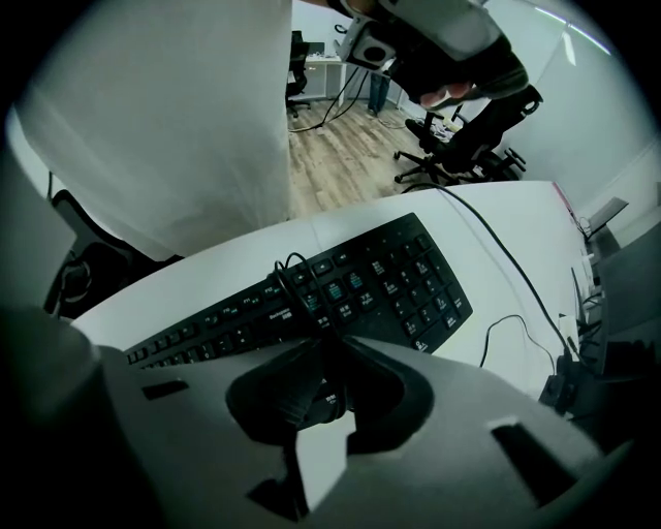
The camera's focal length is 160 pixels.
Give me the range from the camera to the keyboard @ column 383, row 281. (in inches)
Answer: Looks like 5.4 inches.
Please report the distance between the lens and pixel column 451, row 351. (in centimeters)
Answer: Maybe 13.0 centimeters.
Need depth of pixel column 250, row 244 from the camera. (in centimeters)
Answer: Somewhere near 16.6 centimeters.
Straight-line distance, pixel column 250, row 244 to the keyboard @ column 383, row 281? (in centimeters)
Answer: roughly 14.9 centimeters
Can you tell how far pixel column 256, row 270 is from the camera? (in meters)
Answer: I'd estimate 0.156 meters.
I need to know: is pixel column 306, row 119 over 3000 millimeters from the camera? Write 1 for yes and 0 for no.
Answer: 0
